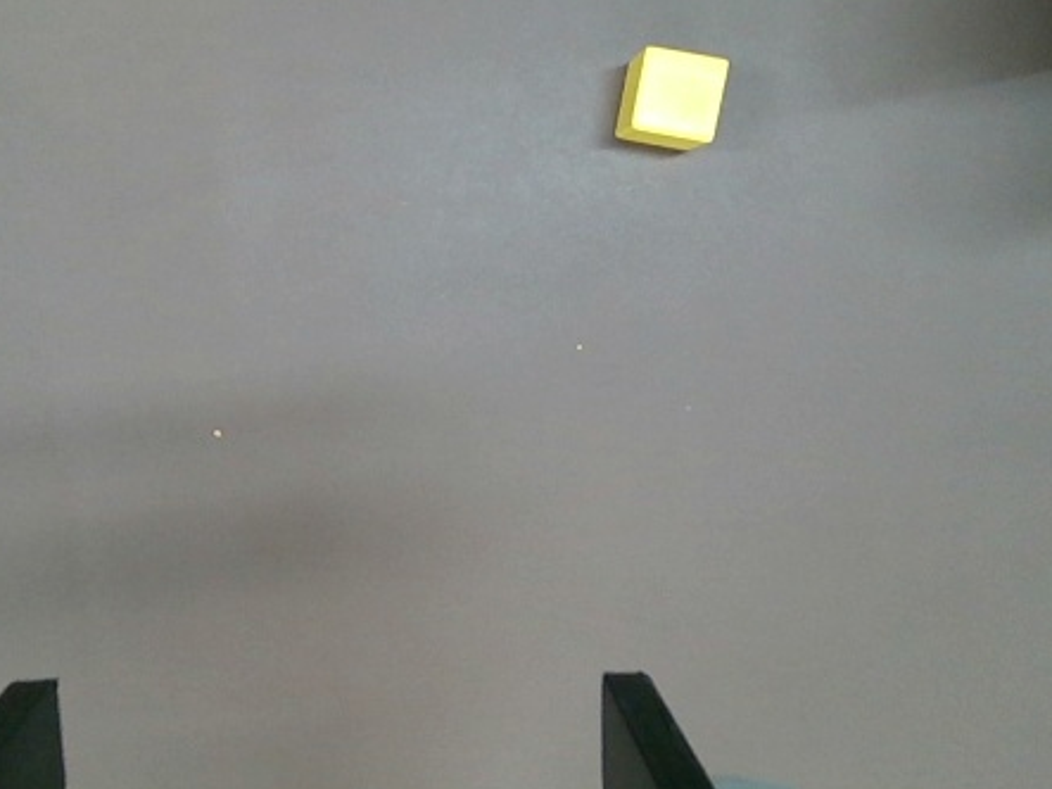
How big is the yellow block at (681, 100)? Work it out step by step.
True size: about 5.5 cm
Opposite edges: (625, 90), (721, 107)
Size in the image = sqrt((721 - 625)^2 + (107 - 90)^2) = 97 px
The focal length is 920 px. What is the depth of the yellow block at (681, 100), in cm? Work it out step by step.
Distance from the camera = focal length * true size / size in the image = 920 * 5.5 / 97 = 52.2 cm
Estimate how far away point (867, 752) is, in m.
0.62
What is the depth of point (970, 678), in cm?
61.5
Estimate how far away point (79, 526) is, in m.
0.62
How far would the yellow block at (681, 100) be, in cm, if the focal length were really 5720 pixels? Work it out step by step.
Distance from the camera = focal length * true size / size in the image = 5720 * 5.5 / 97 = 324.3 cm
